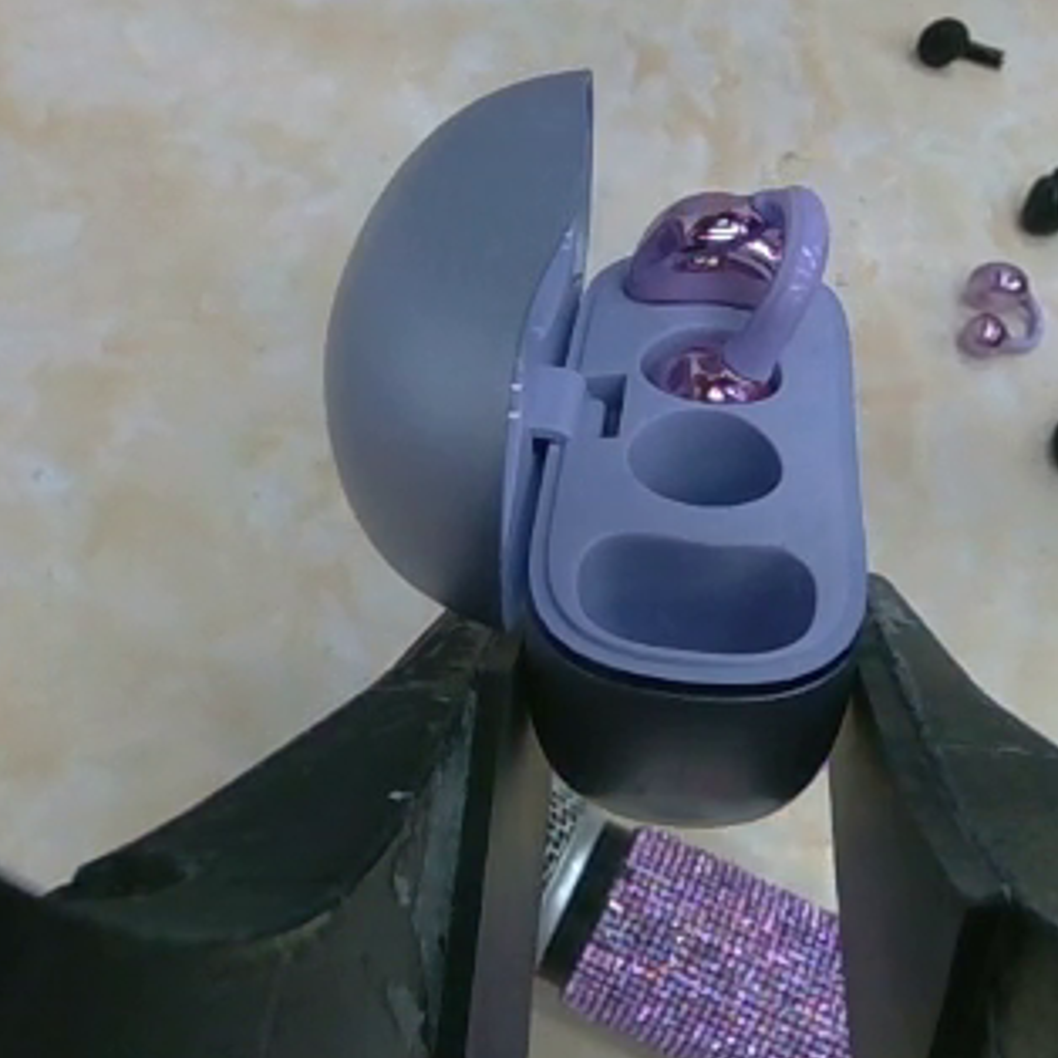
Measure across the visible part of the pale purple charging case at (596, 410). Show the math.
Physical span ≈ 5.7 cm
Endpoints: (399, 169), (840, 709)
Span in pixels = √((840 - 399)² + (709 - 169)²) = 697 px
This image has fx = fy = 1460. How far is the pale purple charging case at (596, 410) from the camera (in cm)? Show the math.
Depth = focal length · physical span / span in pixels = 1460 · 5.7 / 697 = 11.9 cm
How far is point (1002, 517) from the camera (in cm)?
40.5
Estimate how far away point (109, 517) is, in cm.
37.2
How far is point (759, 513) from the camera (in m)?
0.118
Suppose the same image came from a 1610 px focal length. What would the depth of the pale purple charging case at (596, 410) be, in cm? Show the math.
Depth = focal length · physical span / span in pixels = 1610 · 5.7 / 697 = 13.2 cm
